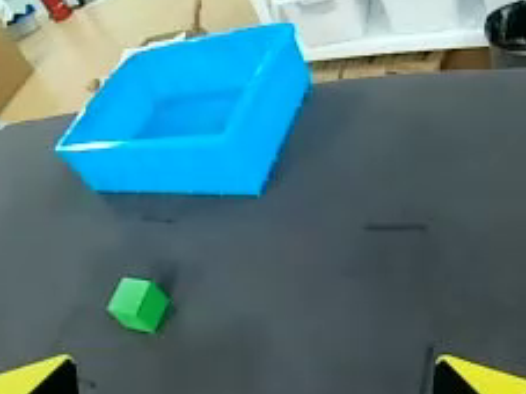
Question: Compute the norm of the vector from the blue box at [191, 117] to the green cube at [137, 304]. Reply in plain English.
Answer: The estimated distance from the green cube to the blue box is 10.3 inches.

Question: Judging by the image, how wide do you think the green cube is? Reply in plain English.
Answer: The real width of the green cube is roughly 1.8 inches.

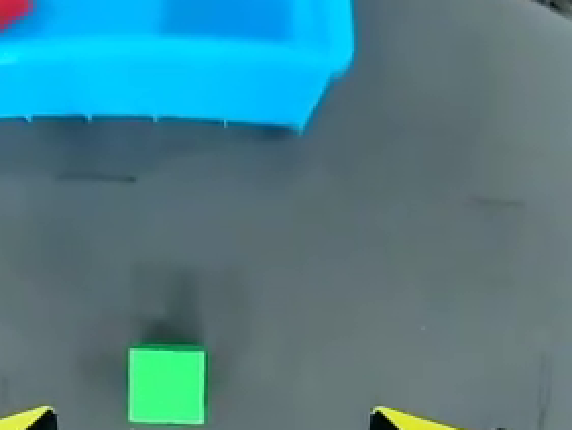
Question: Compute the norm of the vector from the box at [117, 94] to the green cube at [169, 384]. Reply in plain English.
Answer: The estimated distance from the green cube to the box is 4.8 inches.

